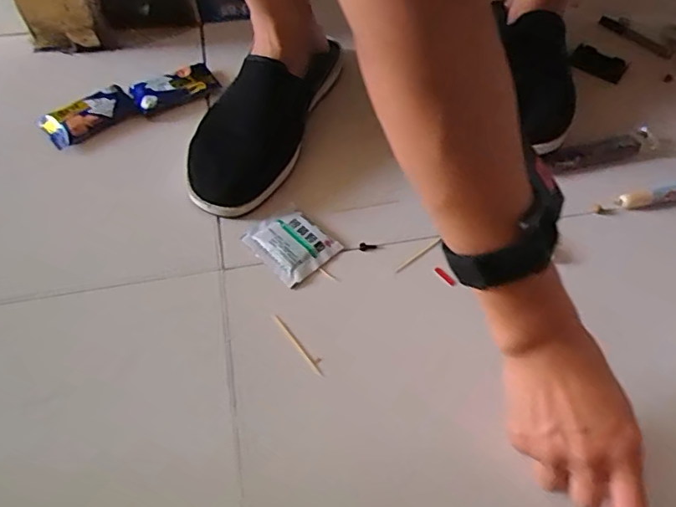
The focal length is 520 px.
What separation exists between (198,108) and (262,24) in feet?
0.416

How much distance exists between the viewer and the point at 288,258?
42.9 cm

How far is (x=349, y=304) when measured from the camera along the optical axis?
0.427m

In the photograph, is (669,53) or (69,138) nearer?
(69,138)

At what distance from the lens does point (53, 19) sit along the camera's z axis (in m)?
0.555

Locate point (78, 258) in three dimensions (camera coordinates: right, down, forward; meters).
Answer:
(-0.221, 0.004, 0.447)

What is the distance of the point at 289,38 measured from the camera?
45.1 cm

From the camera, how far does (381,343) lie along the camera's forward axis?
42.1cm

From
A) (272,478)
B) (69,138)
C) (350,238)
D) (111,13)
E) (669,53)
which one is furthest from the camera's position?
(669,53)

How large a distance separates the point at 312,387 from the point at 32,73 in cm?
43.9

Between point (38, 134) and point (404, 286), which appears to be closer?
point (404, 286)

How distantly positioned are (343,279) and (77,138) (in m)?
0.288

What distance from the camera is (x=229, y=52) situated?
0.569 metres

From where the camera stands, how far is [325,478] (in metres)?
0.395

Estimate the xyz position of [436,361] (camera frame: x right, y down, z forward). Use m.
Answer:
(0.079, 0.086, 0.413)

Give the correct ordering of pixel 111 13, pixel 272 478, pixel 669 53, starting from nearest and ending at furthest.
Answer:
pixel 272 478
pixel 111 13
pixel 669 53

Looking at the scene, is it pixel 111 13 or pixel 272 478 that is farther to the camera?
pixel 111 13

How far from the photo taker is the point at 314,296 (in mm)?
423

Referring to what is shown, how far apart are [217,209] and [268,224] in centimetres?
4.5

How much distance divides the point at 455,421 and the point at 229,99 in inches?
13.42

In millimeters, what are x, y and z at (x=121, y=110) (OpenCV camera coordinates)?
(-210, -139, 508)

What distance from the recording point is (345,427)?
1.335 ft

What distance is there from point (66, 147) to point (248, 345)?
0.262m
